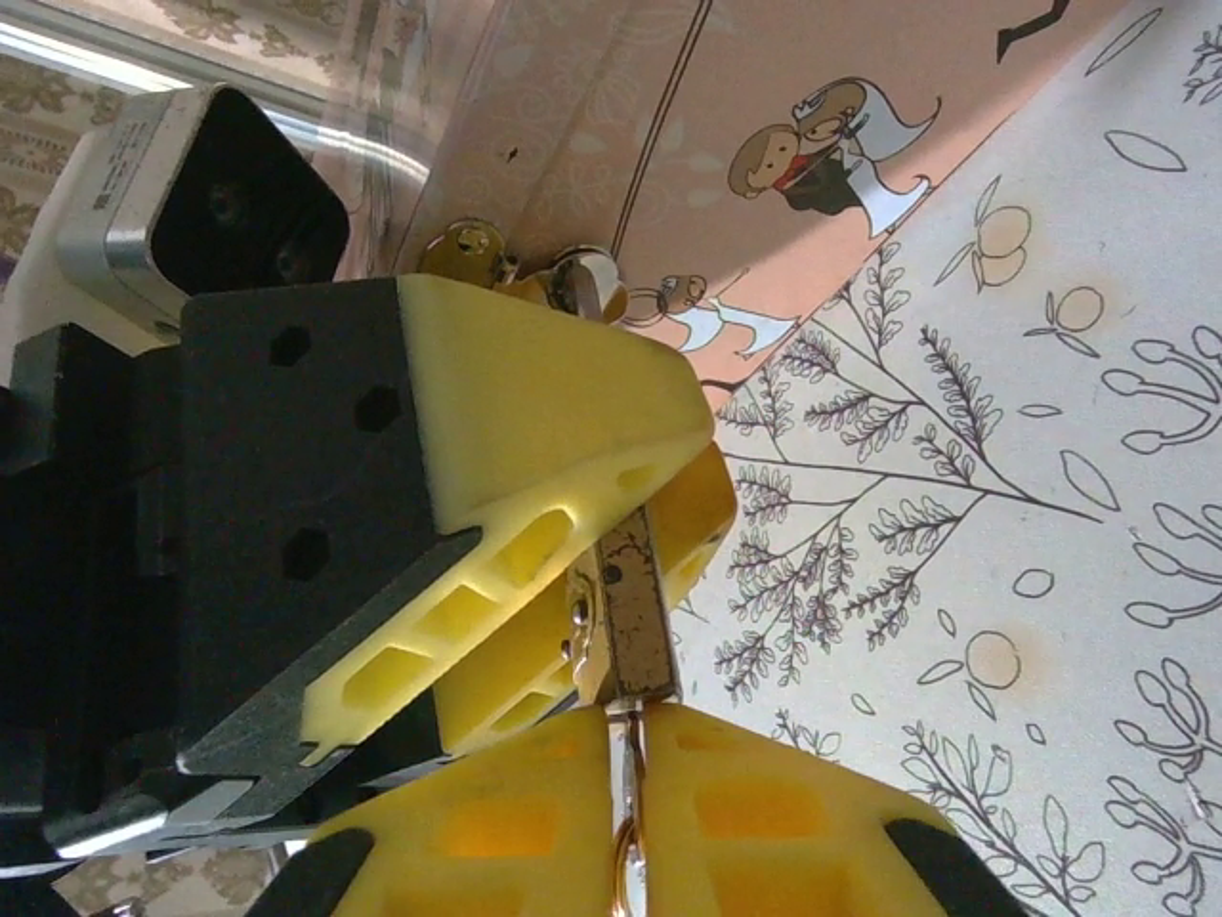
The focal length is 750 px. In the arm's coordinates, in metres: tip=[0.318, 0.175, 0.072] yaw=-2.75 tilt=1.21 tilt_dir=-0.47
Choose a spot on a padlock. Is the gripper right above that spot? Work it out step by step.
Padlock: pixel (640, 623)
Spot straight below the gripper: (626, 742)
Offset right in the picture: about 0.006 m
Offset up in the picture: about 0.014 m
Picture right, in the arm's axes = (cos(yaw), sin(yaw)) = (cos(-2.75), sin(-2.75)) = (-0.924, -0.382)
Picture up, in the arm's axes = (-sin(yaw), cos(yaw)) = (0.382, -0.924)
Move = offset right * picture right + offset up * picture up = 0.006 * (-0.924, -0.382) + 0.014 * (0.382, -0.924) = (0.000, -0.015) m
New position = tip + move = (0.318, 0.175) + (0.000, -0.015) = (0.318, 0.160) m
Length of the move = sqrt(0.000^2 + (-0.015)^2) = 0.015 m
Lined up (within 0.02 m)? 0.015 < 0.02, so yes
